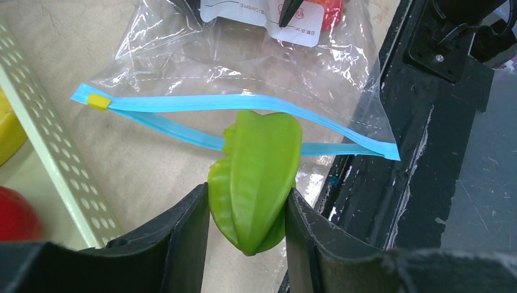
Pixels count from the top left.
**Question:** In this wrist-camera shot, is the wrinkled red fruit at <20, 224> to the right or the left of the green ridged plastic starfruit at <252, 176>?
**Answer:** left

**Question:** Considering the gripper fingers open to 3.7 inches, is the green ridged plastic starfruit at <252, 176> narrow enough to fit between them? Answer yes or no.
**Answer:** yes

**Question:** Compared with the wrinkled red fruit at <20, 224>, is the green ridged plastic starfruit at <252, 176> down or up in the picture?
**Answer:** up

